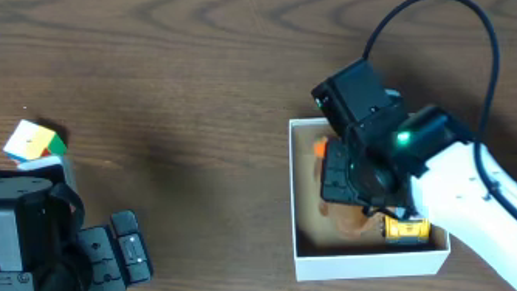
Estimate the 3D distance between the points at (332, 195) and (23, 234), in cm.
35.3
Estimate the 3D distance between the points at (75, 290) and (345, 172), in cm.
31.3
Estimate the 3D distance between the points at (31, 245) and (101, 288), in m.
0.13
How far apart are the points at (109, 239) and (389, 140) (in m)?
0.25
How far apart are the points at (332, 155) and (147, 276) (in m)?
0.24
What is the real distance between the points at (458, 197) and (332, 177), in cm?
23.6
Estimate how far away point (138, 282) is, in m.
0.64
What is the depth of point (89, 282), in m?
0.60
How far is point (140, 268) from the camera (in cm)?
63.2
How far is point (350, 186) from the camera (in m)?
0.74
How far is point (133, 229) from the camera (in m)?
0.63
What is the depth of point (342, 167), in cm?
75.7
